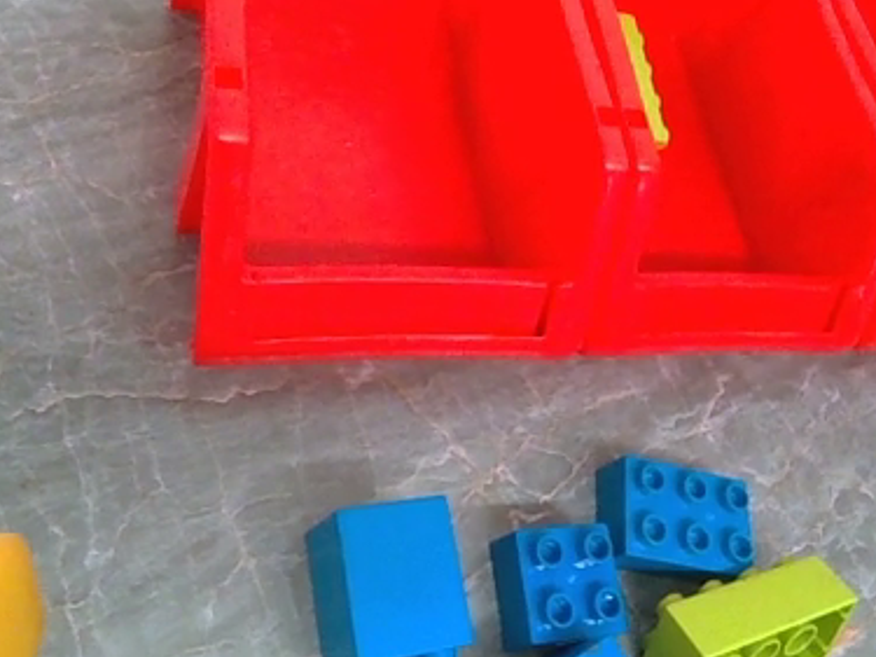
Suppose the frame gets spun around a half turn. Would the big blue brick at column 384, row 559 then be to the right or left of the long lime green lego at column 727, row 641? right
With zero at the image's left edge, would a horizontal ruler reading at the big blue brick at column 384, row 559 exceed one at the long lime green lego at column 727, row 641? no
